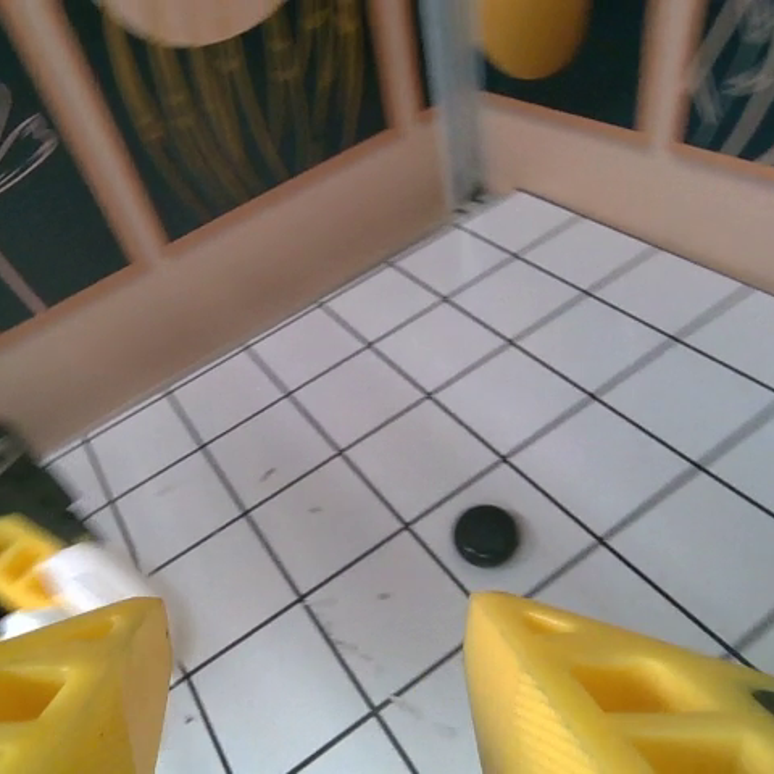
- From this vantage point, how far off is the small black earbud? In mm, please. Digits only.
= 461
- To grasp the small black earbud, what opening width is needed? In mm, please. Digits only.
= 48
